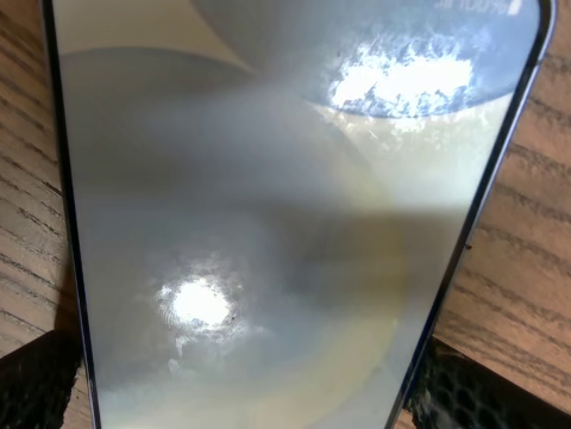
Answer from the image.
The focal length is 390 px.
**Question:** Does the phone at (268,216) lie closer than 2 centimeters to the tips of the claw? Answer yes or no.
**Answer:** no

